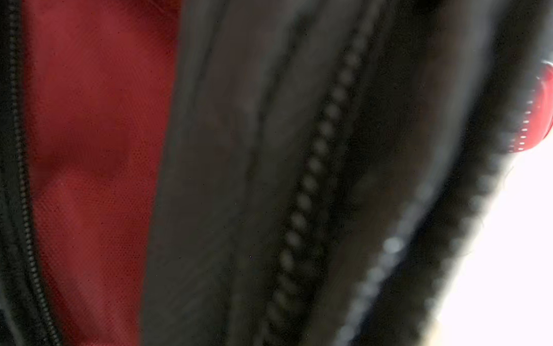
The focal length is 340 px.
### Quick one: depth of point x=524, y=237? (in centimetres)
About 72.2 cm.

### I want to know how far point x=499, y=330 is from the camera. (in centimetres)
About 68.1 cm.

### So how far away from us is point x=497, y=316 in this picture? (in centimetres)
About 69.1 cm.

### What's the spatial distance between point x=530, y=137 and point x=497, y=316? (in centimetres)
About 31.5 cm.

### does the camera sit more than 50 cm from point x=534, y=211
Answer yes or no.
Yes.

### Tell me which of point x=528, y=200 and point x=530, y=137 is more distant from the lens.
Point x=528, y=200.

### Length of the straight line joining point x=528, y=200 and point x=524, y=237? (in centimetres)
About 7.0 cm.

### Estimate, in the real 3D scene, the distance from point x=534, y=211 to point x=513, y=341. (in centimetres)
About 23.5 cm.

